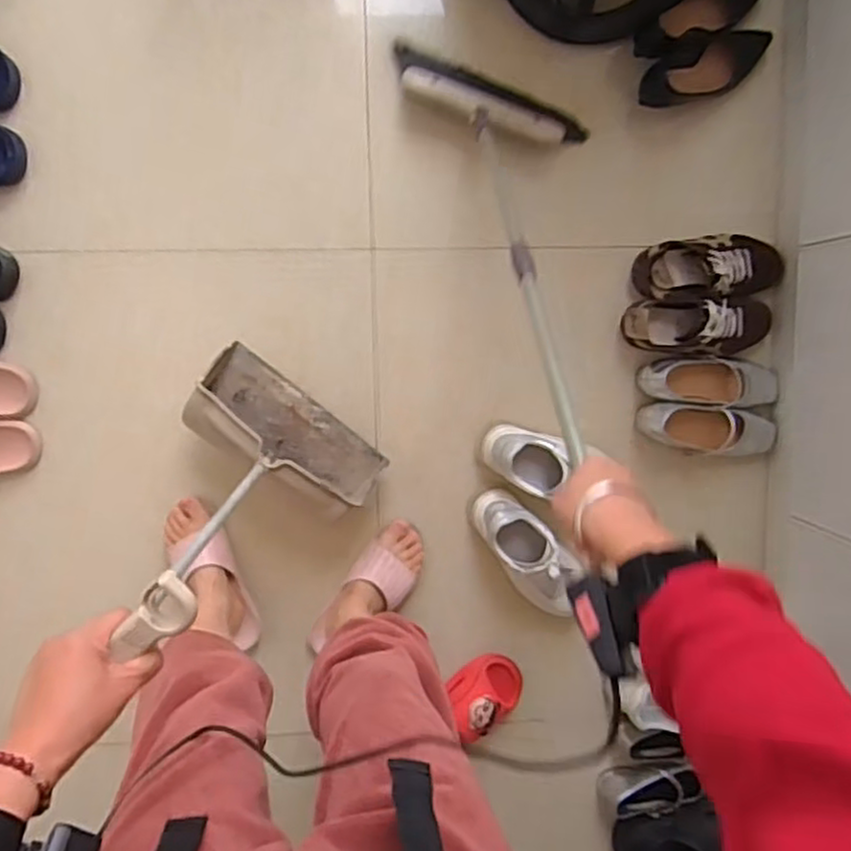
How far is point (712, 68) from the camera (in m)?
1.11
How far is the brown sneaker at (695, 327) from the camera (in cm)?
118.5
